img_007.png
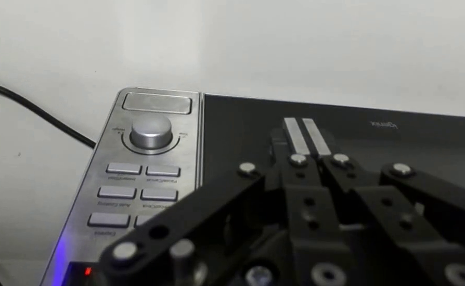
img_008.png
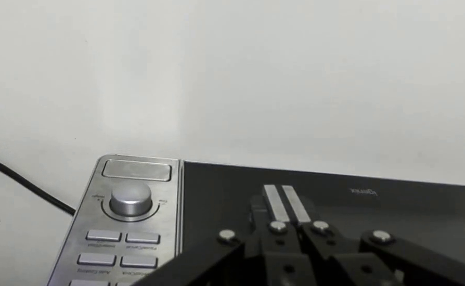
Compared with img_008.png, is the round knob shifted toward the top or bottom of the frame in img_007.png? top
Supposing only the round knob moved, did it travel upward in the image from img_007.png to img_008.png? no
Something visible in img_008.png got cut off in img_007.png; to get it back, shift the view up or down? up
